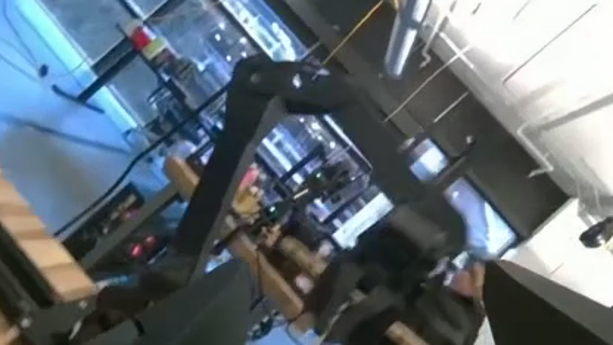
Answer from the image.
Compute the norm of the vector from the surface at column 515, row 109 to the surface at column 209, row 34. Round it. I'd say 293 centimetres.
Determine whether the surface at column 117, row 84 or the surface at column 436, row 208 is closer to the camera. The surface at column 436, row 208, by the look of it.
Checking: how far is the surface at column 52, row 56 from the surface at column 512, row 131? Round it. I get 426 centimetres.
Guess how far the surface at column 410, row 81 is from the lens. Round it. Approximately 457 centimetres.
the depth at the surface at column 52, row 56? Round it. Roughly 440 centimetres from the viewpoint.
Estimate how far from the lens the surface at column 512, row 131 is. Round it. I'd say 443 centimetres.
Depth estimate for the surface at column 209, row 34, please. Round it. Depth: 460 centimetres.
